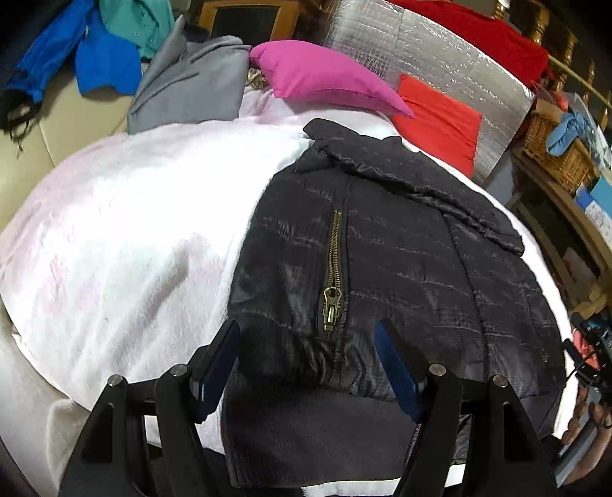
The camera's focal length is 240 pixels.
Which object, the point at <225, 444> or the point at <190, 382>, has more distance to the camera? the point at <225, 444>
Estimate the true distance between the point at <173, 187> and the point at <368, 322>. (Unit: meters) about 0.252 m
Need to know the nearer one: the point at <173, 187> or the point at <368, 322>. the point at <368, 322>
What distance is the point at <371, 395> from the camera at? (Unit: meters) about 0.135 m
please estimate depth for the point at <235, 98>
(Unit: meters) about 0.429 m
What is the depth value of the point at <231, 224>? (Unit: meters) about 0.219 m
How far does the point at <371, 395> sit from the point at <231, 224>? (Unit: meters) about 0.190 m
